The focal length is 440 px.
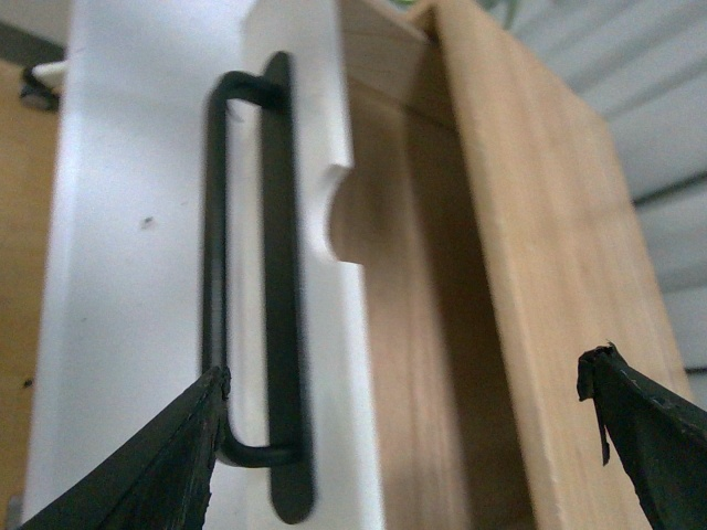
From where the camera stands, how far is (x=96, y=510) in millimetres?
62

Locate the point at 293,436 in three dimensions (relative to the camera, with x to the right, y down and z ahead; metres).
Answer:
(-0.022, 0.060, 0.159)

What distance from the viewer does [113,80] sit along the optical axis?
346mm

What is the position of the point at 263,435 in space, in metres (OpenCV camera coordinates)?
(-0.035, 0.065, 0.172)

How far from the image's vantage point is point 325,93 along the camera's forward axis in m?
0.18

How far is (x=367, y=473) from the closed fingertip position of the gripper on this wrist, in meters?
0.06

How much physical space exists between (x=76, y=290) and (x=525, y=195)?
283 mm

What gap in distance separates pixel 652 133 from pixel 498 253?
1.134 feet

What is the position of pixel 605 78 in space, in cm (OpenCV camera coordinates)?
(28.3, -21.5, 48.8)

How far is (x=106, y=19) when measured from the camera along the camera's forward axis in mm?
360

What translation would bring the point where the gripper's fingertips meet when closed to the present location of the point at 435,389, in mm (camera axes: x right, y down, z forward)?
(43, 51, 172)

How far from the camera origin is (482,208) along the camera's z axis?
0.737ft

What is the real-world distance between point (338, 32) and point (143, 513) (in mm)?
193

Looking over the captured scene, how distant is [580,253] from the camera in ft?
0.93

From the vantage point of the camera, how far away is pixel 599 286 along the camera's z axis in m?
0.29

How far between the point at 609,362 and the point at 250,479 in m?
0.15

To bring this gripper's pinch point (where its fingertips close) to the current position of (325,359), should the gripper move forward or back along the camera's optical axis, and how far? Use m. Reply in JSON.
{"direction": "forward", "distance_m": 0.057}

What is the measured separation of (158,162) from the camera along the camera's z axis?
1.139 feet

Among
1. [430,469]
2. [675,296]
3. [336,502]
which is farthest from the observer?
[675,296]

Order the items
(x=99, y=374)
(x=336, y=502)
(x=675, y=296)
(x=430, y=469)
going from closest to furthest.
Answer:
(x=336, y=502), (x=430, y=469), (x=99, y=374), (x=675, y=296)

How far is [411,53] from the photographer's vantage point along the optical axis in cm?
28.8

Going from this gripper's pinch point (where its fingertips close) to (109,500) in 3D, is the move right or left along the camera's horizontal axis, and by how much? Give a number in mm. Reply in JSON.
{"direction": "left", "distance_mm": 43}

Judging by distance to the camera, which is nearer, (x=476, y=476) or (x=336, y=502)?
(x=336, y=502)

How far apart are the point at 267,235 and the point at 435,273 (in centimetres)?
15.1

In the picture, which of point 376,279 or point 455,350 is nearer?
point 376,279

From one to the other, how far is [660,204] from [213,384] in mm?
486

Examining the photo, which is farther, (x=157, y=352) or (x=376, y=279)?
(x=157, y=352)
